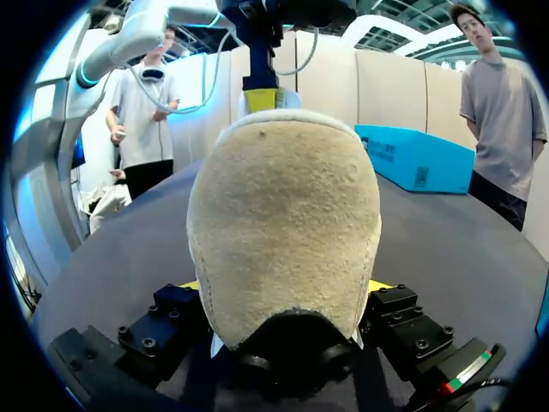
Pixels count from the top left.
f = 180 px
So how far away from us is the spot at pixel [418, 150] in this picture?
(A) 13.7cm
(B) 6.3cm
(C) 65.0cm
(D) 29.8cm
(D)

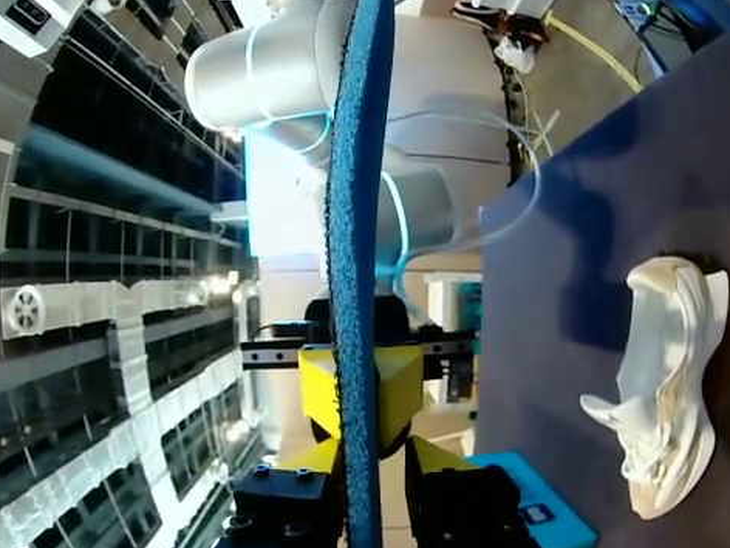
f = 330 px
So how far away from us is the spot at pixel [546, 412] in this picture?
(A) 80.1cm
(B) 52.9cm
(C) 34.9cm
(B)

